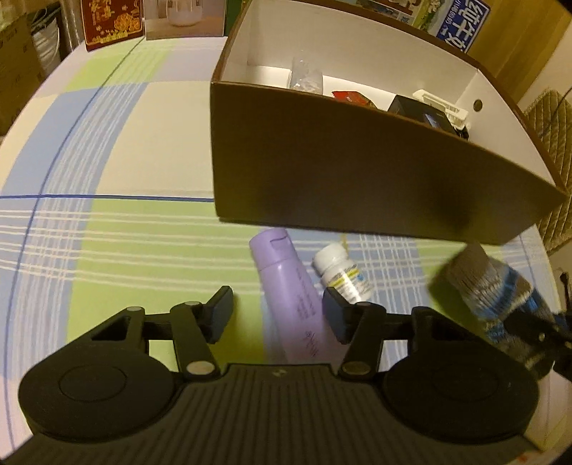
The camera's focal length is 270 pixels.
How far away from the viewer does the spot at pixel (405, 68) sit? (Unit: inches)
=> Depth: 11.8 inches.
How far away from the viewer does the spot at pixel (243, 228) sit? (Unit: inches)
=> Depth: 8.1 inches.
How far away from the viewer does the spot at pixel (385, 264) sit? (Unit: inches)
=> Depth: 8.4 inches.
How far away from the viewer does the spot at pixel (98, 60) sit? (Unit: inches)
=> Depth: 11.3 inches.
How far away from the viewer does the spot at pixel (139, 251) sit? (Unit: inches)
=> Depth: 7.1 inches.
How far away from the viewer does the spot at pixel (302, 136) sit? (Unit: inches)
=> Depth: 5.0 inches.
